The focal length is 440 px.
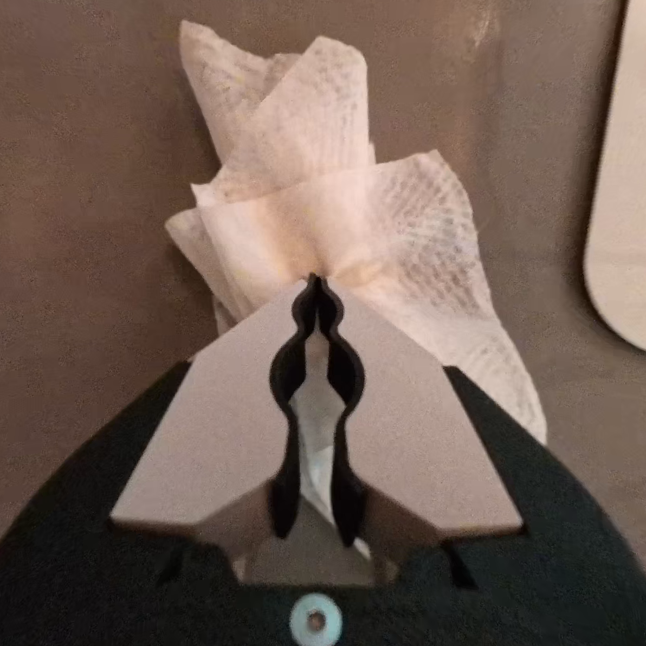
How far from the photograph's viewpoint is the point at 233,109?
5.93 inches

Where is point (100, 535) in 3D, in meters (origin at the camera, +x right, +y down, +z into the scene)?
(-0.032, 0.030, 0.062)

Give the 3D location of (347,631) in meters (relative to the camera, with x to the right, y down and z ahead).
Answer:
(0.003, 0.035, 0.050)

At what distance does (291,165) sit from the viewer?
145mm

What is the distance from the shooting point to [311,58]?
0.148 meters

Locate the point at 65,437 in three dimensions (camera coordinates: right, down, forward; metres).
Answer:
(-0.093, 0.041, 0.157)

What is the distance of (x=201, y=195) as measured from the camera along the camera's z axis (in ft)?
0.482

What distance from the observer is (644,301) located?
0.145 m

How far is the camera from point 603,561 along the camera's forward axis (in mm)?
60

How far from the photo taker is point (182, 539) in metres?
0.063

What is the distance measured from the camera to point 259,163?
14.7 centimetres

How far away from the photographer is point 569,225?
5.96 inches
